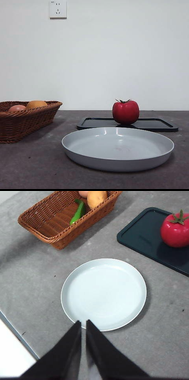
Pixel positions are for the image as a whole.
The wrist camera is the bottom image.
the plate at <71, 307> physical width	7.2in
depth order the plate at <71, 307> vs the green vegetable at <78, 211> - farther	the green vegetable
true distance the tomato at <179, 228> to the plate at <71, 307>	11.2in
